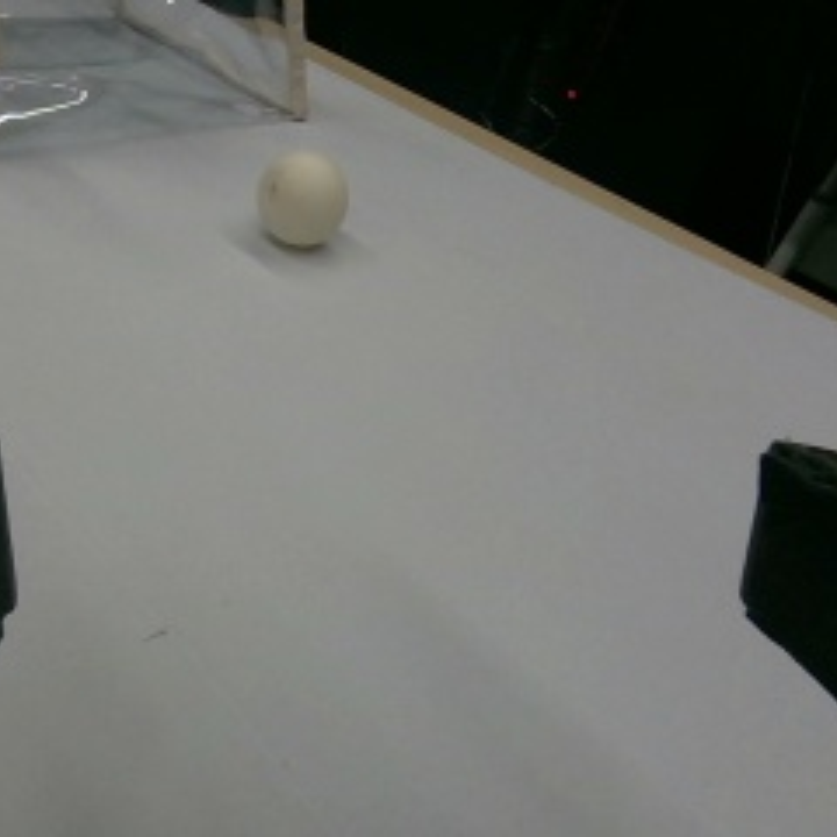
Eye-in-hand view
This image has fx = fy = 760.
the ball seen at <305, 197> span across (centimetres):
3.8
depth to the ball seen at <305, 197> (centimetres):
31.3
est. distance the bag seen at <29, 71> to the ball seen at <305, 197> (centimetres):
23.3
